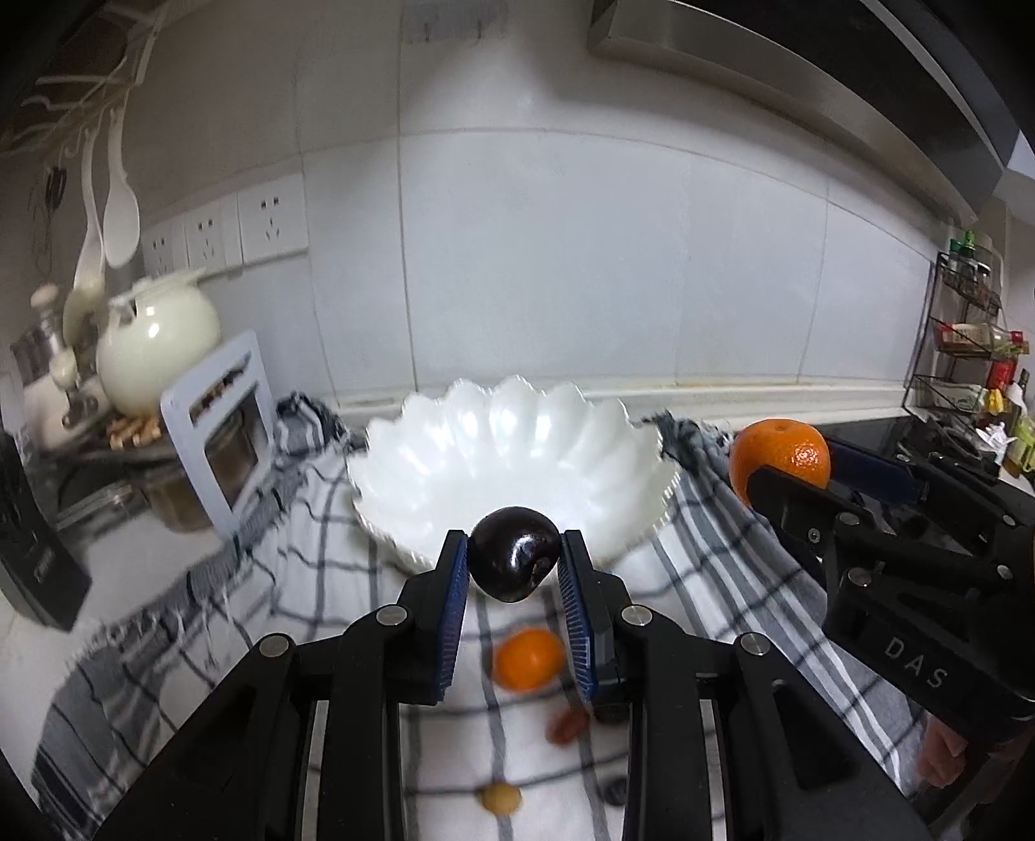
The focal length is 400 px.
camera depth of the checked cloth at 310,583 (inches): 11.4
width (the dark plum at 513,553) (inches): 1.0
the reddish fruit at 566,728 camera distance (inches): 7.4
